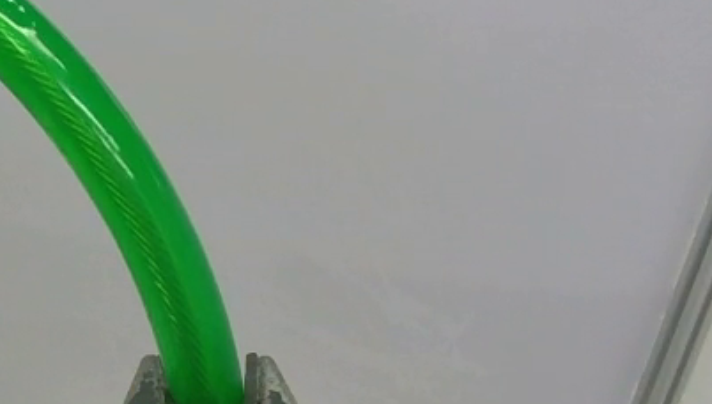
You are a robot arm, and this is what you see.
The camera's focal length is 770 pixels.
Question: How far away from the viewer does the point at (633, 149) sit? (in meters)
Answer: Looks like 0.764 m.

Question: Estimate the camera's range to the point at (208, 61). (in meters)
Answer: Depth: 0.597 m.

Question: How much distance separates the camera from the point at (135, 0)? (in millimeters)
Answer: Maybe 568 mm.

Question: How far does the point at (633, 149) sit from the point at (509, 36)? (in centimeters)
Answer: Estimated: 17.4 cm.

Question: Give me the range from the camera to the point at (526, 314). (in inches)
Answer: Roughly 30.5 in from the viewpoint.

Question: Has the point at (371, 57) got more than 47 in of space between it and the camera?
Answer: No

